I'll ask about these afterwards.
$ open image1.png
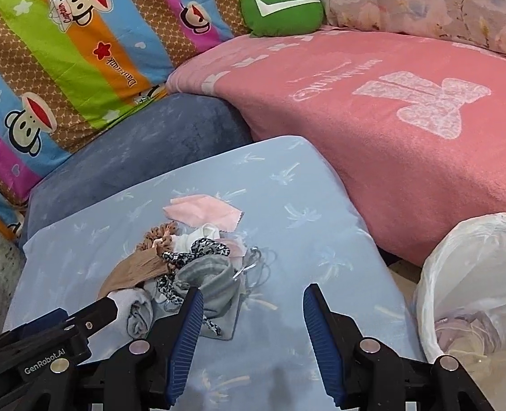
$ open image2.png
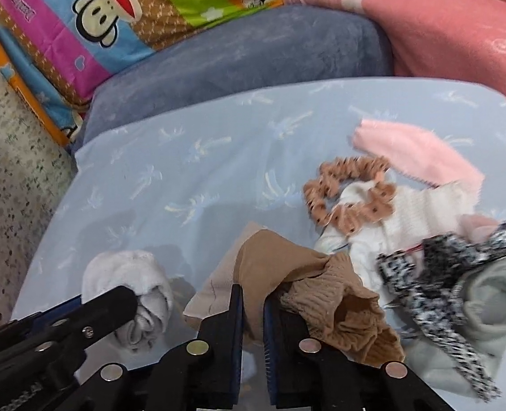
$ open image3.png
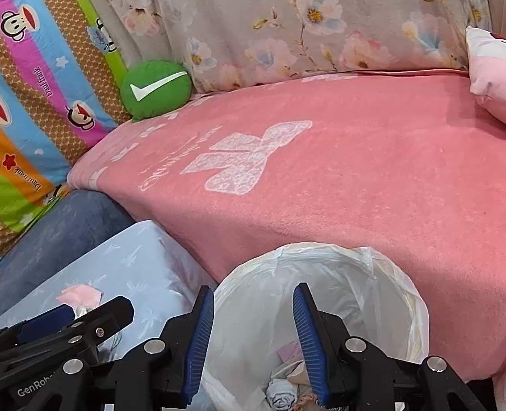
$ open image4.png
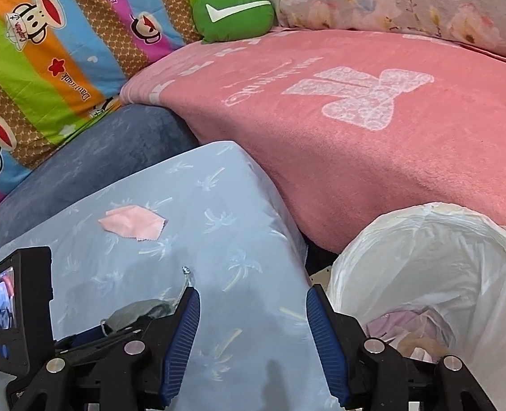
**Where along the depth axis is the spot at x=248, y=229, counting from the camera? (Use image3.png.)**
16.8 in.

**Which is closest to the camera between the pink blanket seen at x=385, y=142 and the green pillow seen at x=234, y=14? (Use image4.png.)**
The pink blanket.

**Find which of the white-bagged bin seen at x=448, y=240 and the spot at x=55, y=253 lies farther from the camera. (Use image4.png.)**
The spot at x=55, y=253.

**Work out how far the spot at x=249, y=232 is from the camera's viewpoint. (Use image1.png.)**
13.5 in.

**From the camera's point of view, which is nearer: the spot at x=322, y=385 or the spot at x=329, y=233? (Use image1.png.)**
The spot at x=322, y=385.

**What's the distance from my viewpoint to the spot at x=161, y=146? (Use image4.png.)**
30.1 in.

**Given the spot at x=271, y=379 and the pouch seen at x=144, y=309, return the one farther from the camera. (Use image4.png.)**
The pouch seen at x=144, y=309.

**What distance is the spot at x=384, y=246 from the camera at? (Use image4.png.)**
10.4 in.

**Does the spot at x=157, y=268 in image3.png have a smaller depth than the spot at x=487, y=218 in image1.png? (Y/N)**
N.

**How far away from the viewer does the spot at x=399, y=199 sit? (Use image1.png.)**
15.3 in.

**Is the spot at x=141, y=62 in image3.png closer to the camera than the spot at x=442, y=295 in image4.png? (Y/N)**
N.

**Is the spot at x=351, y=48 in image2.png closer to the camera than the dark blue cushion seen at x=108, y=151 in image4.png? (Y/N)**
Y.

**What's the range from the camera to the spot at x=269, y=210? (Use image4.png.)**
13.7 in.

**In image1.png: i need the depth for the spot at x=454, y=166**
11.2 in.

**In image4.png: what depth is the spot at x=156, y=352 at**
2.9 in.

